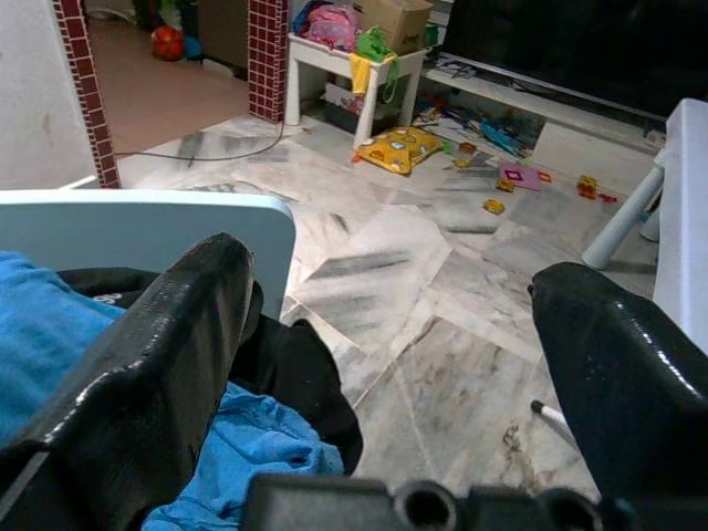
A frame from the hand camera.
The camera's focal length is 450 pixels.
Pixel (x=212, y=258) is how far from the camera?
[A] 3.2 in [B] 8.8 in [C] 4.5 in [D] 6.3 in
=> A
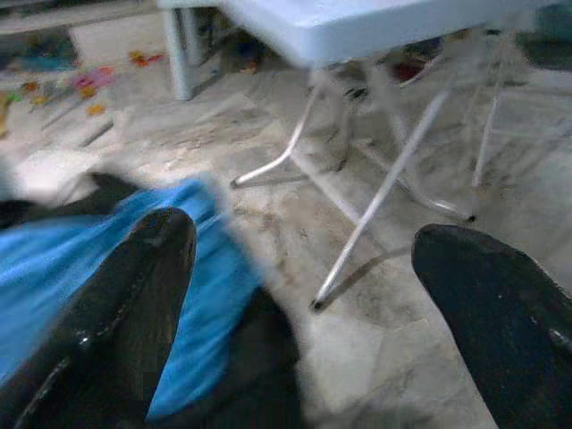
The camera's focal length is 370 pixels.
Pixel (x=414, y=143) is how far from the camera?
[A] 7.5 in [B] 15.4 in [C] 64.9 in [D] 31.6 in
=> D
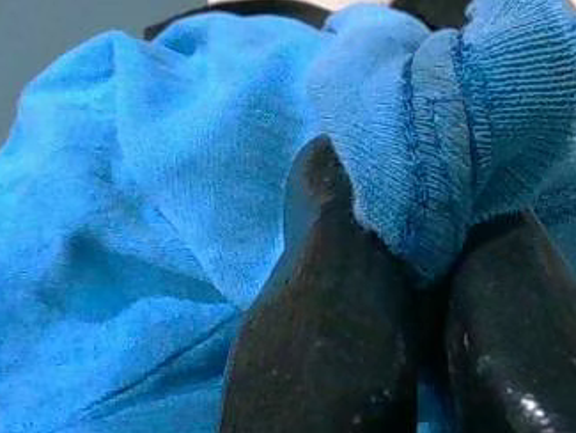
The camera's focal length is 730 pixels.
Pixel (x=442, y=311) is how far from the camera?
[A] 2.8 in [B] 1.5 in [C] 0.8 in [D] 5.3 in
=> A
